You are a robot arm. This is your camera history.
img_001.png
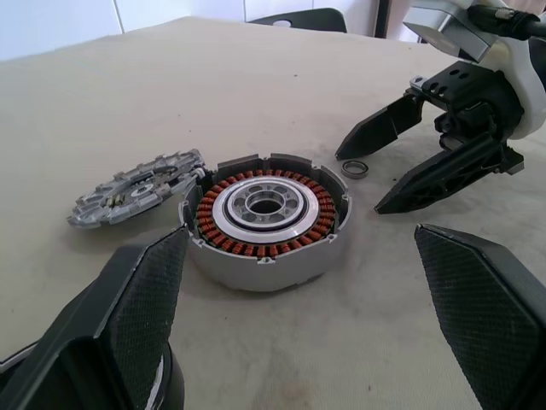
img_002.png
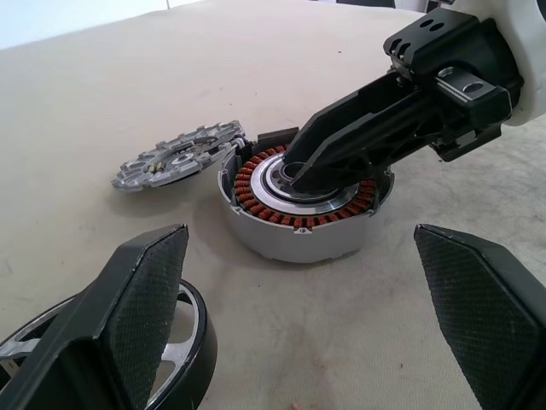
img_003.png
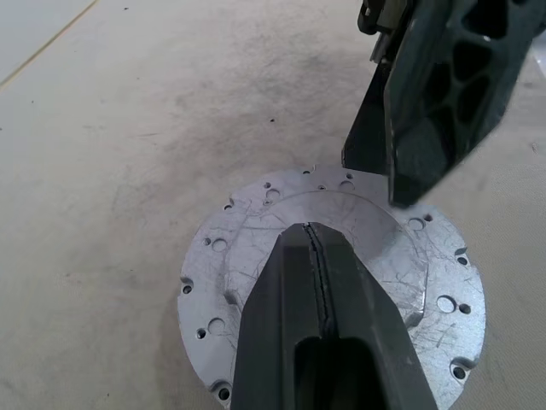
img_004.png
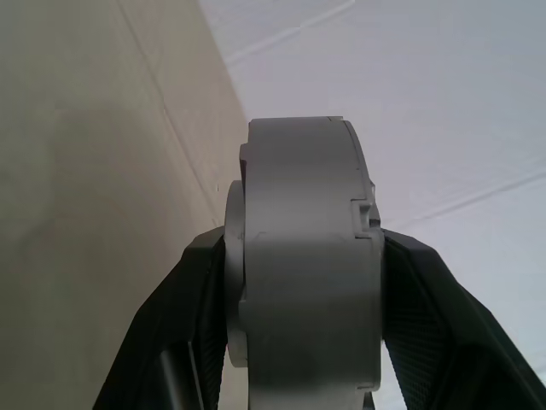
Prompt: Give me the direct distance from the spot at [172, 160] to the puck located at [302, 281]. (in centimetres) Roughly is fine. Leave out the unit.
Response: 20

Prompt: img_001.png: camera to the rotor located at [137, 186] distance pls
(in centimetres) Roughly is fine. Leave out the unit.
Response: 23

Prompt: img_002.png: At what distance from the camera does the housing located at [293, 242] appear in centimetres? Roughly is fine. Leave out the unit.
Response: 15

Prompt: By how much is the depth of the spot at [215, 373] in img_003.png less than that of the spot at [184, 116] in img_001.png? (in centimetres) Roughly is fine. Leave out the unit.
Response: 24

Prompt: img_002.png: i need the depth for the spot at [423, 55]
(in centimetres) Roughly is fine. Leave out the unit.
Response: 13

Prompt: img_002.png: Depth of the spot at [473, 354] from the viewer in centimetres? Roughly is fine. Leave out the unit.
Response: 7

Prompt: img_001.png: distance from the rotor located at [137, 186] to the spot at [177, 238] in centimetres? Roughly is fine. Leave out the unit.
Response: 15

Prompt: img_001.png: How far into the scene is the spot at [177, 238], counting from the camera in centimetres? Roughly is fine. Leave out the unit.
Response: 9

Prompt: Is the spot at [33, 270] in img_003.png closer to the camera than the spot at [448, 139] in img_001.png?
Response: Yes.

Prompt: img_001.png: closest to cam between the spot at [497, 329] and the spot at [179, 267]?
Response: spot at [497, 329]

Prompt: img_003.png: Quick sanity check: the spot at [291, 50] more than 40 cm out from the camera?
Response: No.

